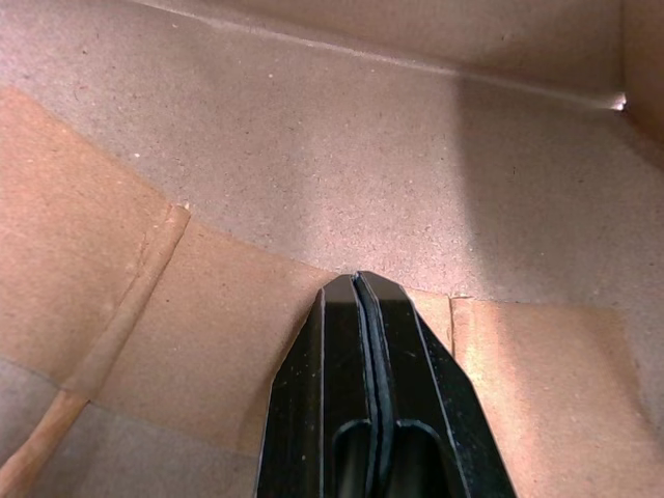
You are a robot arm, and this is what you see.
Please report how much more distance separates the camera from point [444, 218] than from point [164, 295]. Give it in millimetres. Number only. 23
Please report how much more distance separates the camera from point [409, 72] than from point [172, 303]. Give it in millimetres. Number only. 37
Please report how much more distance separates the camera from point [197, 21] than from point [205, 396]. Give it in millimetres. Number only. 35
How far off is point [84, 193] from whoever took this picture (millimetres)? Number only. 94
